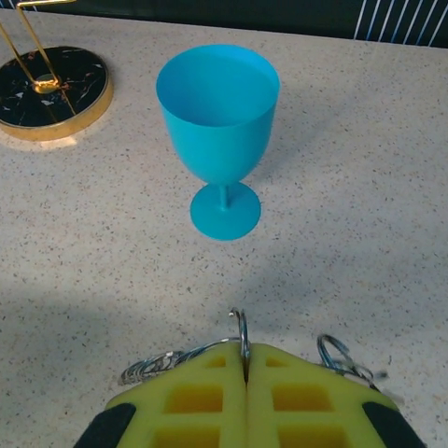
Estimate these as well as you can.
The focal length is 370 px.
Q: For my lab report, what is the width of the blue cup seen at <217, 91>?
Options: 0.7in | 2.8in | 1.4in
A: 2.8in
